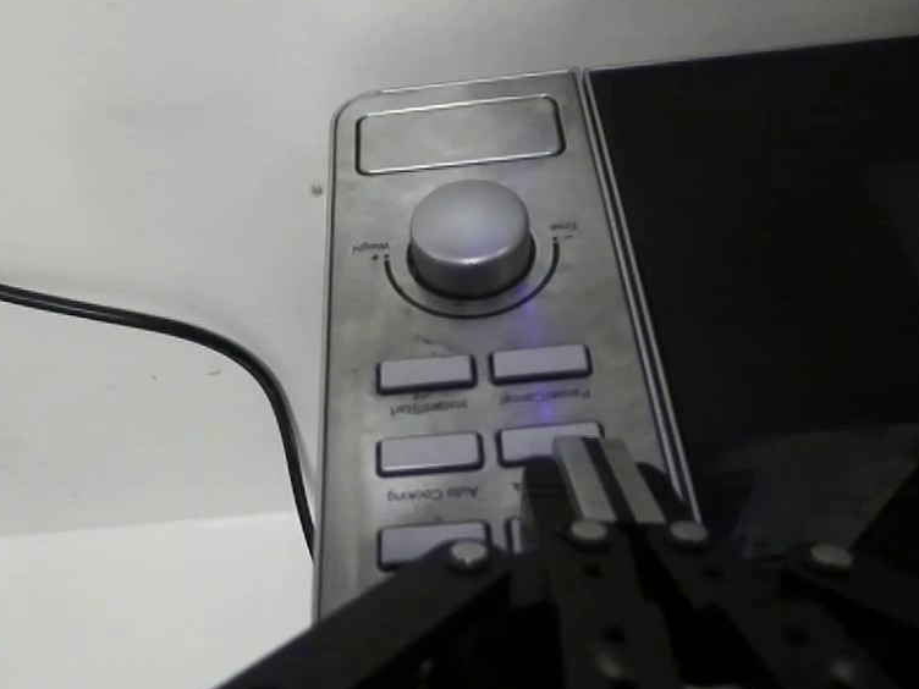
Q1. Can the hand, opened 70 millimetres, get around the round knob at (468, 237)?
A1. yes

Q2. Camera-to-round knob at (468, 237) range? Answer in millimeters. Use a full sentence.
A2. The round knob at (468, 237) appears at a camera distance of 206 millimetres.

